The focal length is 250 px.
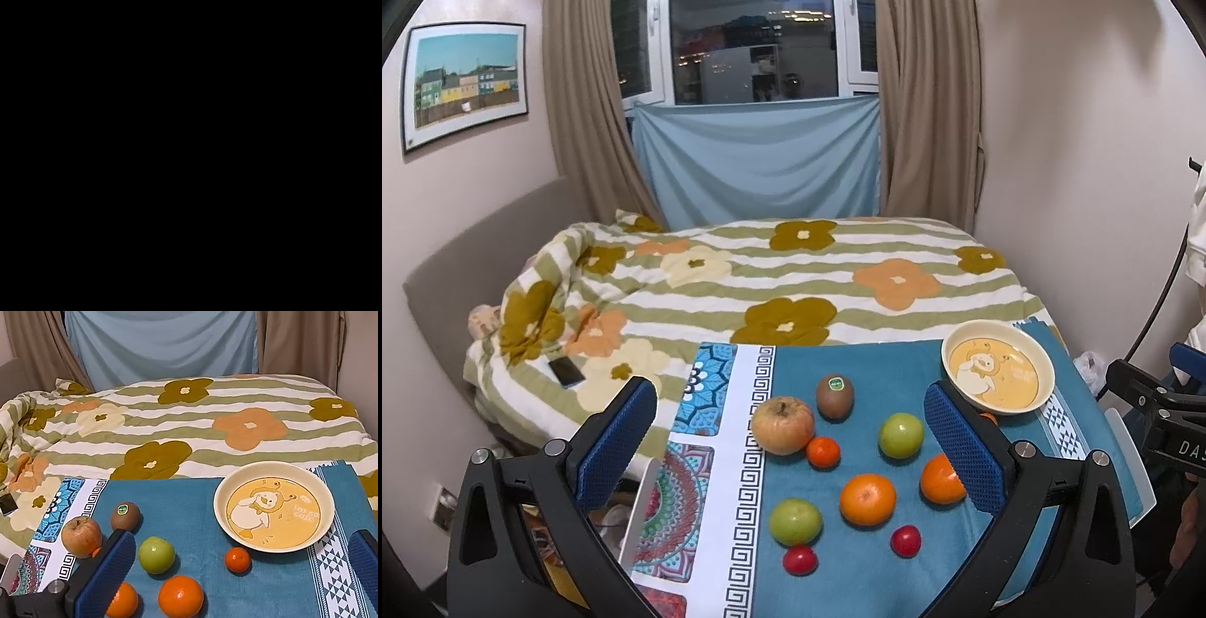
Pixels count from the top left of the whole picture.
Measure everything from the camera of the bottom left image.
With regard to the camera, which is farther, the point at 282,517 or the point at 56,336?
the point at 56,336

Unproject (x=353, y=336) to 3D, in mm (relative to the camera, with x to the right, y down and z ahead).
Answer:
(863, -715, 1033)

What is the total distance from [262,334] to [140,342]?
2.616 ft

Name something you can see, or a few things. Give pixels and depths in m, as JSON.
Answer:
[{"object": "small mandarin", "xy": [238, 559], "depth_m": 0.330}, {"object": "duck cartoon", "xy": [251, 513], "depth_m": 0.417}]

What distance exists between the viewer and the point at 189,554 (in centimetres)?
38.2

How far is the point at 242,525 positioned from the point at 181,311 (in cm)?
147.7

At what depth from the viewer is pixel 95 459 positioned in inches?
38.44

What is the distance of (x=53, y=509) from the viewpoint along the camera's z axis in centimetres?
50.5

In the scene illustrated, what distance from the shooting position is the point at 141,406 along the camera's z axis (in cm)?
124.2

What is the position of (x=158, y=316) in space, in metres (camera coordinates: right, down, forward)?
(-0.242, -0.945, 1.428)

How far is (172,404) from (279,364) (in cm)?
73.9

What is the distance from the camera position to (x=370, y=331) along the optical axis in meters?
0.866

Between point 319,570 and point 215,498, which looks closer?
point 319,570

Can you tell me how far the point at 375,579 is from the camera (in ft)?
0.232

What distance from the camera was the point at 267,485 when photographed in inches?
18.14

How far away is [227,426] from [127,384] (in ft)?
3.448

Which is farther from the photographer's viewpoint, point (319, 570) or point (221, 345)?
point (221, 345)

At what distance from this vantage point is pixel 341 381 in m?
1.265
